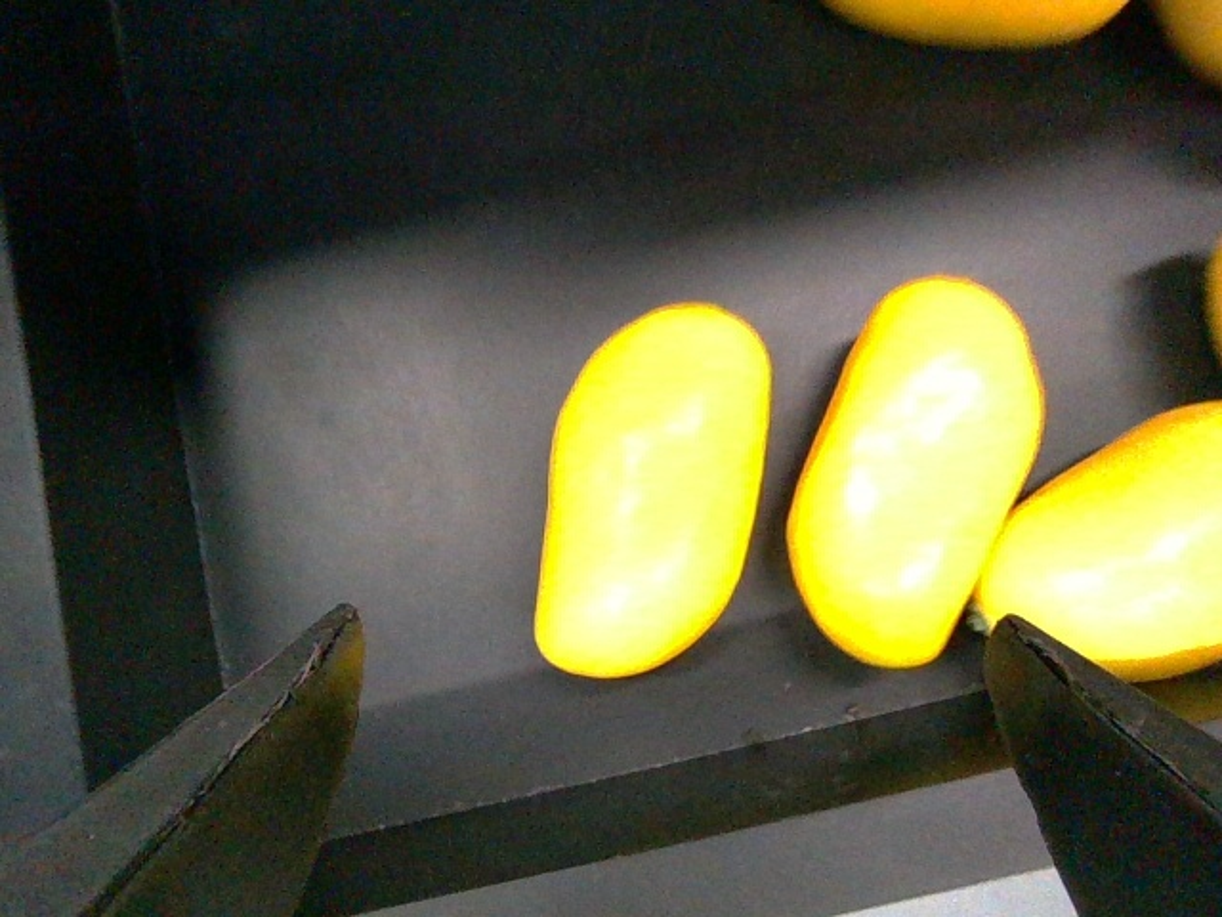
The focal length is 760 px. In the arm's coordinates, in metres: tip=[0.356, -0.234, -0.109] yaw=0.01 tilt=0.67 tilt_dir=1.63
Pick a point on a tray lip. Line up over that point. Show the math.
Tray lip: at (766, 755)
Spot straight below the gripper: (656, 612)
Gap right in the picture ~ 0.029 m
Gap up in the picture ~ -0.037 m
Picture right, in the arm's axes = (cos(yaw), sin(yaw)) = (cos(0.01), sin(0.01)) = (1.000, 0.010)
Picture up, in the arm's axes = (-sin(yaw), cos(yaw)) = (-0.010, 1.000)
Move = gap right * picture right + gap up * picture up = 0.029 * (1.000, 0.010) + (-0.037) * (-0.010, 1.000) = (0.029, -0.037) m
Target = tip + move = (0.356, -0.234) + (0.029, -0.037) = (0.385, -0.271) m
Length of the move = sqrt(0.029**2 + (-0.037)**2) = 0.047 m
Lined up before moving (within 0.02 m)? 0.047 >= 0.02, so no
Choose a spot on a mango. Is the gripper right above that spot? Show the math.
Mango: at (657, 488)
Spot straight below the gripper: (656, 612)
Gap right in the picture ~ -0.001 m
Gap up in the picture ~ 0.029 m
Picture right, in the arm's axes = (cos(yaw), sin(yaw)) = (cos(0.01), sin(0.01)) = (1.000, 0.010)
Picture up, in the arm's axes = (-sin(yaw), cos(yaw)) = (-0.010, 1.000)
Move = gap right * picture right + gap up * picture up = -0.001 * (1.000, 0.010) + 0.029 * (-0.010, 1.000) = (-0.001, 0.029) m
Target = tip + move = (0.356, -0.234) + (-0.001, 0.029) = (0.355, -0.205) m
Length of the move = sqrt((-0.001)**2 + 0.029**2) = 0.029 m
Lined up (within 0.02 m)? 0.029 >= 0.02, so no
